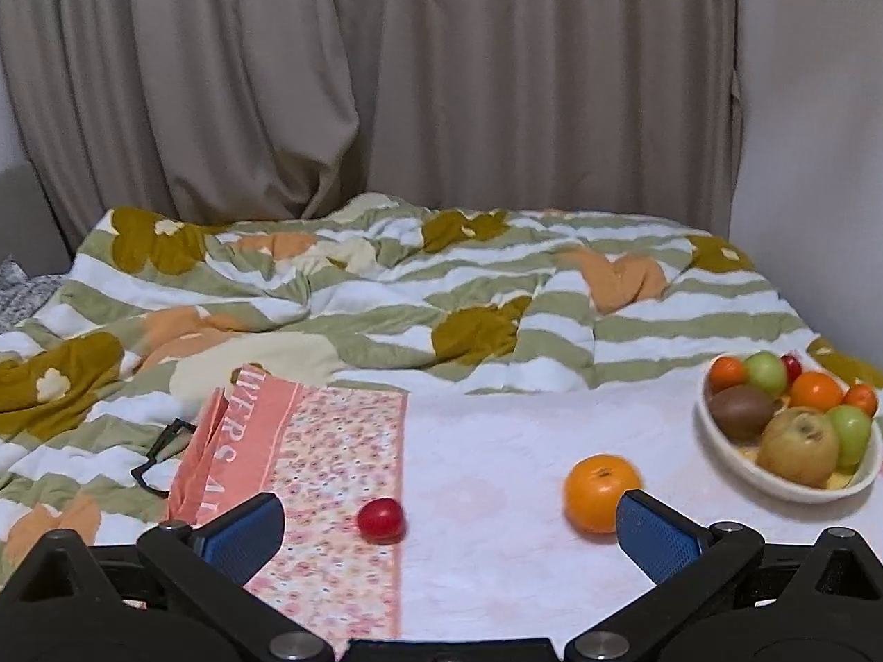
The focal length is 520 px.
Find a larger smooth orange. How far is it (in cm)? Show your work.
Location: (601, 479)
Endpoints: (576, 528), (618, 457)
Span in the image = sqrt((618 - 576)^2 + (528 - 457)^2) = 82 px
True span: about 5.8 cm
Depth = focal length * true span / span in the image = 520 * 5.8 / 82 = 36.8 cm
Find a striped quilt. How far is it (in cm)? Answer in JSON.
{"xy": [26, 441], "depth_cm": 66.9}
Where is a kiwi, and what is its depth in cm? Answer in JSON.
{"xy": [740, 410], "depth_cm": 39.7}
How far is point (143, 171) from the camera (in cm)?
123.4
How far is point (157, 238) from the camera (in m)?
0.983
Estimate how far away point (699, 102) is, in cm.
126.0
